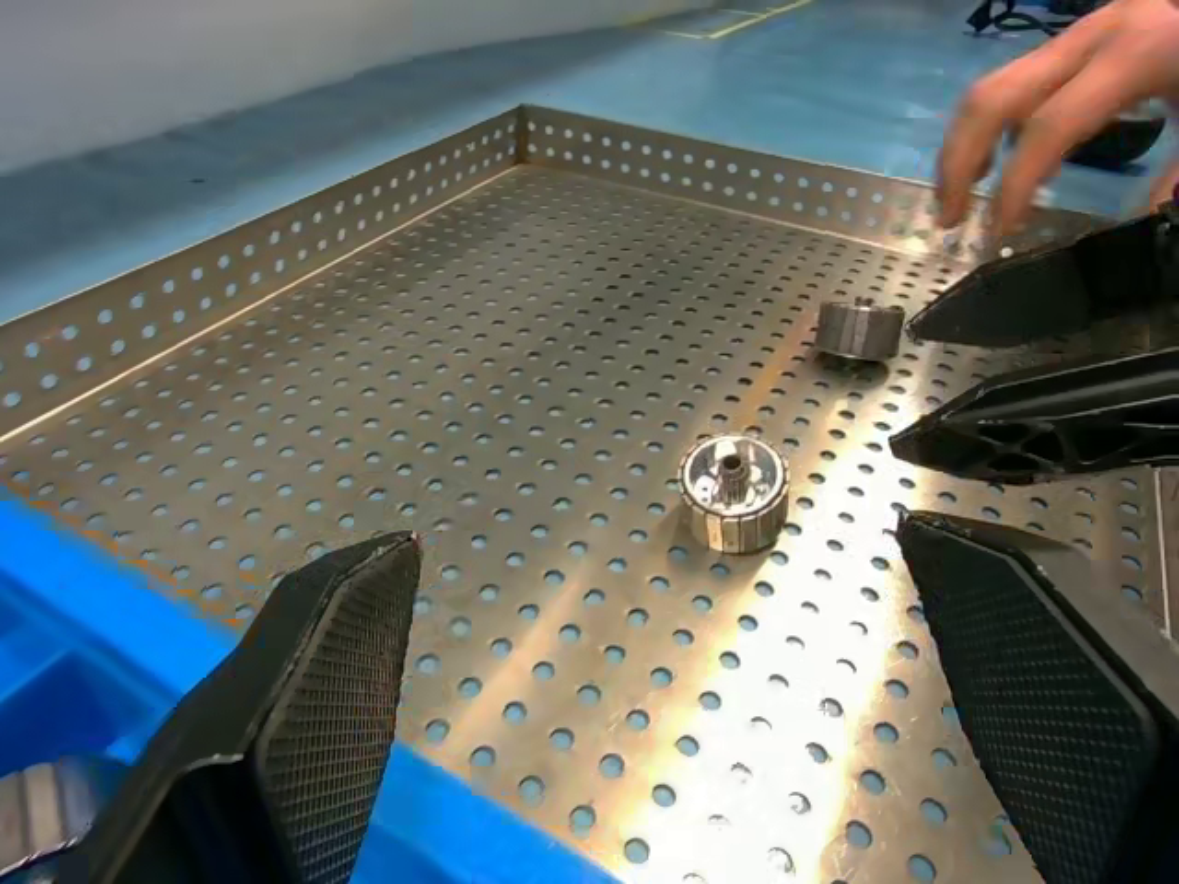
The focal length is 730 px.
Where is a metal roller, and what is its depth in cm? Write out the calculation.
Location: (857, 330)
Endpoints: (856, 358), (864, 298)
Apparent span = √((864 − 856)² + (358 − 298)²) = 61 px
True span ≈ 2.6 cm
Distance from the camera = focal length × true span / apparent span = 730 × 2.6 / 61 = 31.1 cm
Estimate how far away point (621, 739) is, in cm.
18.8
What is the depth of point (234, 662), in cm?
6.8
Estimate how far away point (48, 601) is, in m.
0.15
